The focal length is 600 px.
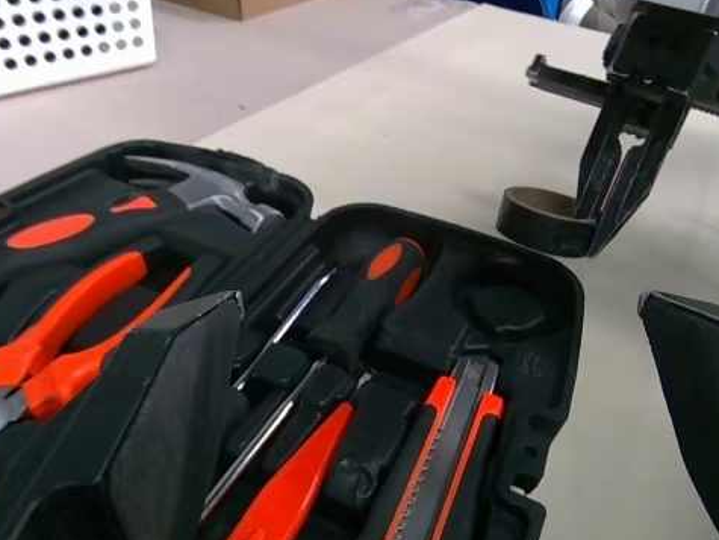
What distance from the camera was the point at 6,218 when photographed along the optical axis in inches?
11.47

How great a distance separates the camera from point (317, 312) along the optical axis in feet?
0.879

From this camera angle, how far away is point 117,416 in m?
0.064

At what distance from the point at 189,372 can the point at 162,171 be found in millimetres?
291

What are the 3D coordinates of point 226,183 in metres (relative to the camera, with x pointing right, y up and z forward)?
(-0.074, 0.048, 0.338)

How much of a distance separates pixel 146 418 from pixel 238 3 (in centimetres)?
66.6

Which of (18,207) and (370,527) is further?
(18,207)

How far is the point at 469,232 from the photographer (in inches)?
11.99

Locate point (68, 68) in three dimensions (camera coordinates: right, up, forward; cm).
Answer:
(-23.0, 15.9, 48.4)

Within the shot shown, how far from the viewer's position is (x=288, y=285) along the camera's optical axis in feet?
0.907

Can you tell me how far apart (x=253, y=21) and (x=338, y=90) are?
20.5 cm

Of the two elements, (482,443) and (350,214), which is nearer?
(482,443)

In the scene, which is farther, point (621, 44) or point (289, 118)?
point (289, 118)

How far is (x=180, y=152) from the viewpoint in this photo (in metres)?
0.355

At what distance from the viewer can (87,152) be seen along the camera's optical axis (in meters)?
0.409

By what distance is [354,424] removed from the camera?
220 millimetres

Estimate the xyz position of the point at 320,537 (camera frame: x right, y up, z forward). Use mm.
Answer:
(-13, -89, 196)

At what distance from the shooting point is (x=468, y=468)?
20.5 centimetres

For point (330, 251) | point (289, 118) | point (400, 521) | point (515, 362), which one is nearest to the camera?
point (400, 521)

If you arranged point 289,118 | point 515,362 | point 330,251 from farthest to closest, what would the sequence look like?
1. point 289,118
2. point 330,251
3. point 515,362

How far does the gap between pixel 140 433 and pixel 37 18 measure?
0.498 meters

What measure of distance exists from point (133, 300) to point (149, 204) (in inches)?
2.57

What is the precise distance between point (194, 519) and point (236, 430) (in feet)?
0.472
